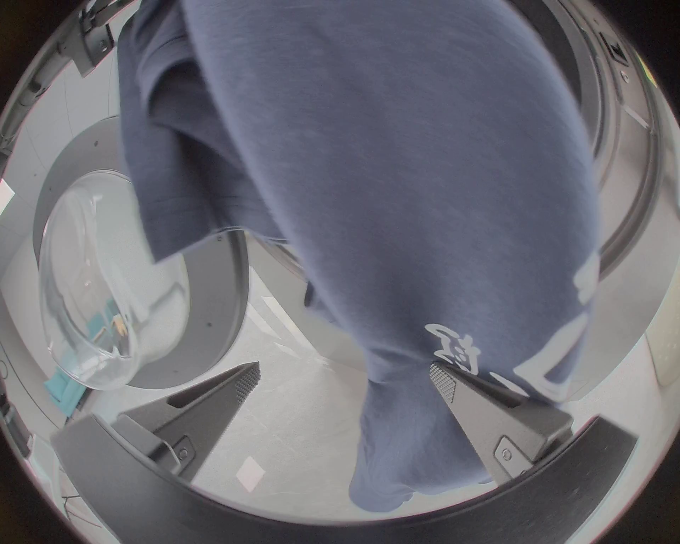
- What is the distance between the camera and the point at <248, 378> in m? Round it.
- Roughly 0.08 m from the viewpoint.
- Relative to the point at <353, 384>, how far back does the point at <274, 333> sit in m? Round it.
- Close to 0.27 m.
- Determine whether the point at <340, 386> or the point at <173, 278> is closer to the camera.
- The point at <173, 278> is nearer.
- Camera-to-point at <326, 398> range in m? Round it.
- That's 0.38 m.
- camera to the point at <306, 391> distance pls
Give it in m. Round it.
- Depth: 0.41 m.
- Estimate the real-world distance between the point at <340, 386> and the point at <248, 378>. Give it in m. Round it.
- Around 0.38 m, point to point.
